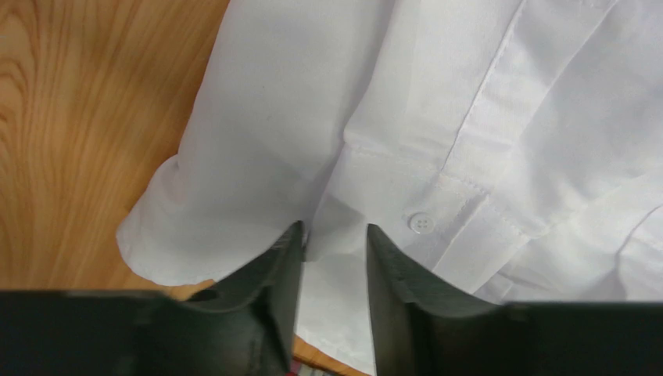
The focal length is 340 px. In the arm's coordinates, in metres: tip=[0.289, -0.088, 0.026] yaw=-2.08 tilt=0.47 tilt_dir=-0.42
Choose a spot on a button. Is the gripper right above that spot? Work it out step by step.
Button: at (421, 223)
Going straight down, the gripper lands at: (335, 222)
Offset right in the image: about 0.040 m
Offset up in the image: about 0.000 m
Image right, in the arm's axes = (cos(yaw), sin(yaw)) = (cos(-2.08), sin(-2.08)) = (-0.487, -0.873)
Image up, in the arm's axes = (-sin(yaw), cos(yaw)) = (0.873, -0.487)
Move = offset right * image right + offset up * image up = 0.040 * (-0.487, -0.873) + 0.000 * (0.873, -0.487) = (-0.019, -0.035) m
Target = tip + move = (0.289, -0.088) + (-0.019, -0.035) = (0.270, -0.123) m
Distance to move = sqrt((-0.019)^2 + (-0.035)^2) = 0.040 m
Lined up (within 0.02 m)? 0.040 >= 0.02, so no
